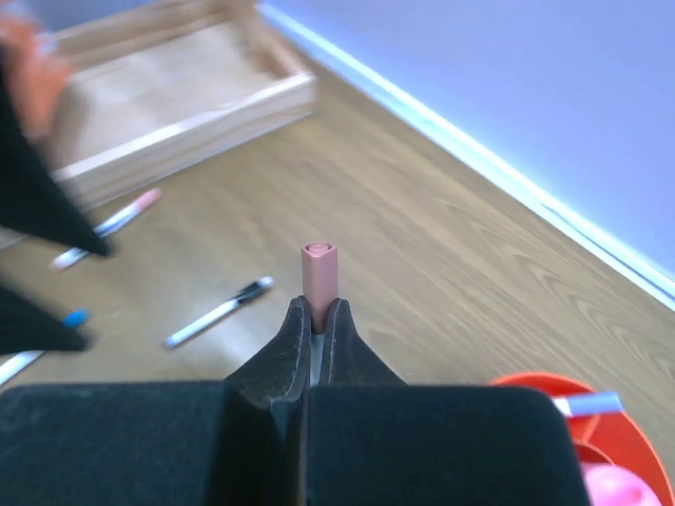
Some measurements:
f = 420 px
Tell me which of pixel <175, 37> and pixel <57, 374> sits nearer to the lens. pixel <57, 374>
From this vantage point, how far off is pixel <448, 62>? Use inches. 18.7 in
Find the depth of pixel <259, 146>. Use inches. 19.8 in
